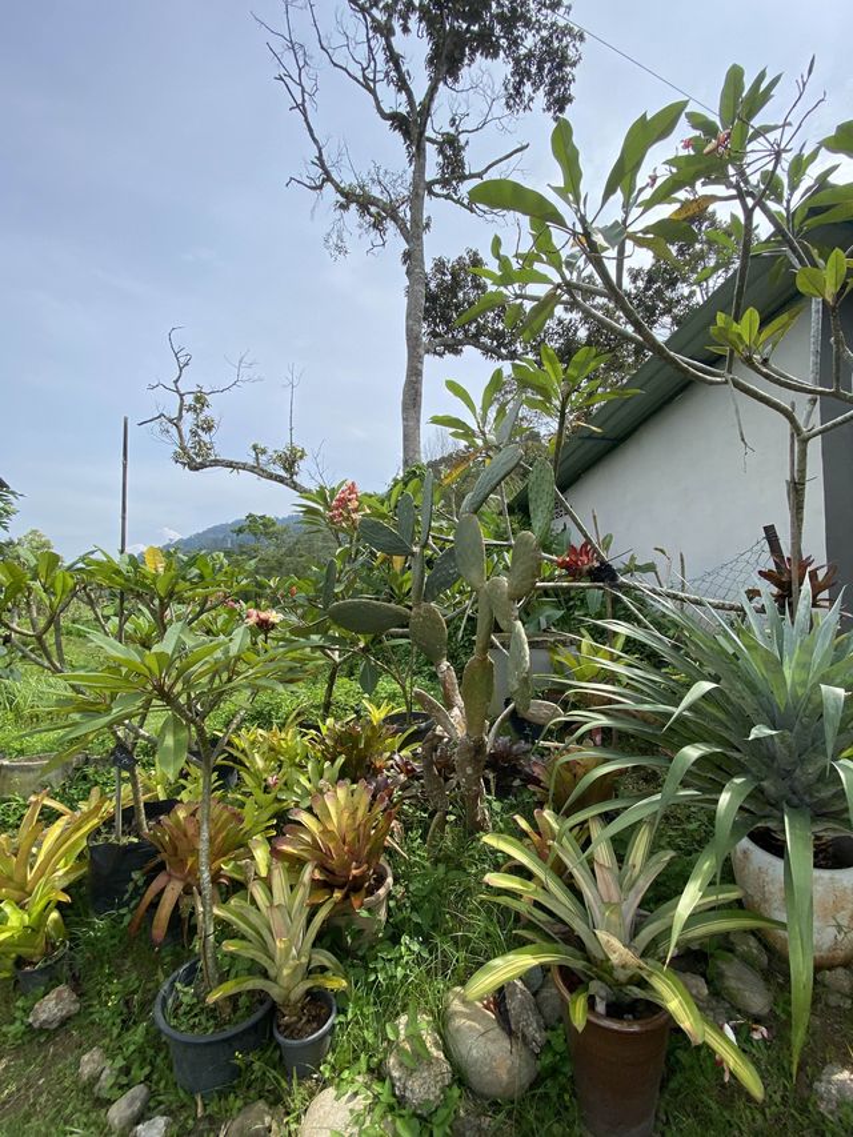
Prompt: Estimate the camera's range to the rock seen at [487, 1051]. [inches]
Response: 67.9

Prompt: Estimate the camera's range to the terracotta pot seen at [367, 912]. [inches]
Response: 82.9

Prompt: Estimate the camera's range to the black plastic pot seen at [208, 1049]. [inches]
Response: 68.8

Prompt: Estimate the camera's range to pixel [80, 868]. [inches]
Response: 94.5

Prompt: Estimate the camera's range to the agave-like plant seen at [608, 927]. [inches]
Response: 66.7

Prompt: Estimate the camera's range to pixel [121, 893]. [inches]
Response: 93.7

